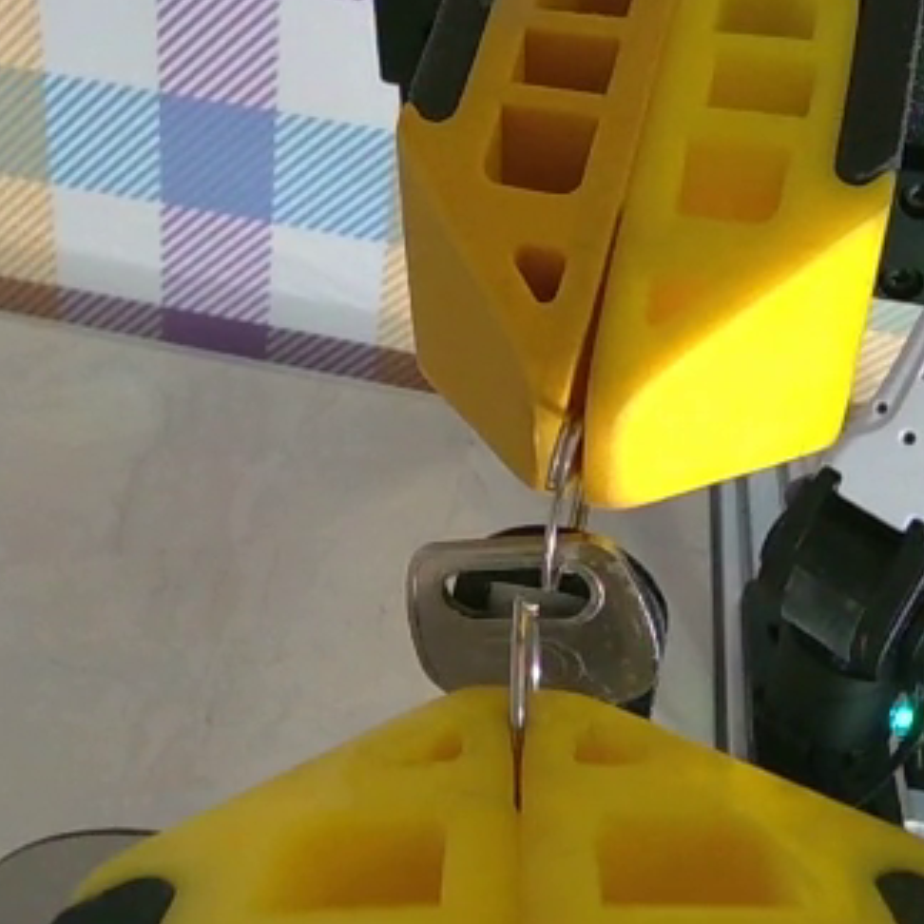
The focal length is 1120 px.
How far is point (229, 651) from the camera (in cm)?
57.6
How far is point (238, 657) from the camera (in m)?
0.57
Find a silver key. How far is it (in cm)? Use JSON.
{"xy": [597, 623], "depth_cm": 10.9}
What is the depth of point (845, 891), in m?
0.06
